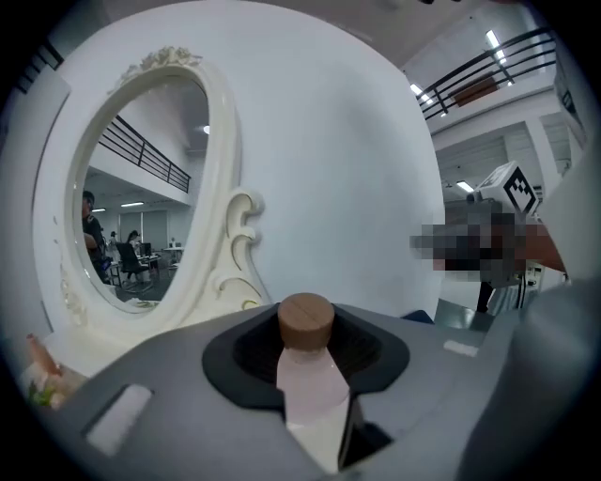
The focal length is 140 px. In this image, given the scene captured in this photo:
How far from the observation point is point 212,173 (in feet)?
0.576

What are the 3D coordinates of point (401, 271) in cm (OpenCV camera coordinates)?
(28.7, 9.4, 35.6)

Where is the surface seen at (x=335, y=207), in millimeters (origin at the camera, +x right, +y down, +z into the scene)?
(71, -68, 290)

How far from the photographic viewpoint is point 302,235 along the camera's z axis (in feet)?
0.894

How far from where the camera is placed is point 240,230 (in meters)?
0.201

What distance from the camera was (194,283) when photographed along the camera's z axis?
17.6 centimetres

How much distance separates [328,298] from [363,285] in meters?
0.098

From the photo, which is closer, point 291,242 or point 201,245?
point 201,245

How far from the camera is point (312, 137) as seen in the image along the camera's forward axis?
0.887 ft

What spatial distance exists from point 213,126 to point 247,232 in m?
0.185

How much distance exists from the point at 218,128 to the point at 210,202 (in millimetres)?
125

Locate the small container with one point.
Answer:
(306, 372)

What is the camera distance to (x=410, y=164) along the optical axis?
0.363 metres

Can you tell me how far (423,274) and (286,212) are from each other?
1.650ft

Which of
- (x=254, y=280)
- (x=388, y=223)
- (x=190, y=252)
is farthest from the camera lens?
(x=388, y=223)

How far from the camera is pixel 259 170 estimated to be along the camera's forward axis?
0.800 feet

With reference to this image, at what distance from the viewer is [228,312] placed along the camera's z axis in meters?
0.200

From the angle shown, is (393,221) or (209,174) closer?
(209,174)
